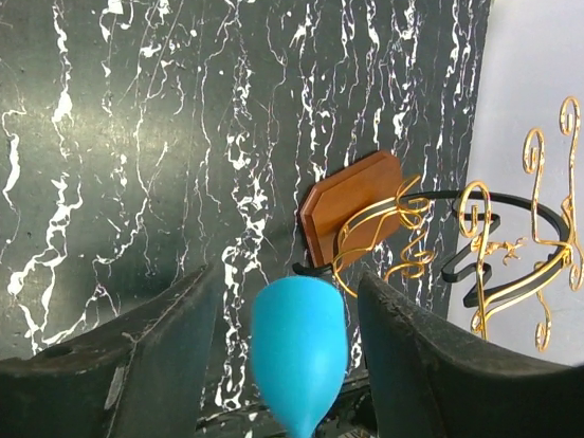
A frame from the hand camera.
Distance between the spot at pixel <297, 383> and the spot at pixel <273, 249> please
[centimeters] A rough figure will do.
27
depth of the spot at pixel <88, 119>
[centimeters] A rough figure will do.
38
Pick the farther one: the spot at pixel <297, 383> or the spot at pixel <273, 249>.
spot at pixel <273, 249>
Is the separation between the spot at pixel <316, 387> and the camera under 46cm? Return a boolean.
true
How far into the scene is the spot at pixel <397, 333>, counting from the camera? [centimeters] A rough figure will do.
9
farther from camera: the spot at pixel <528, 70> than the spot at pixel <38, 115>? Return a boolean.
true
Between the spot at pixel <528, 70> and the spot at pixel <88, 119>, what's the distance? [centimeters] A rough figure will do.
78
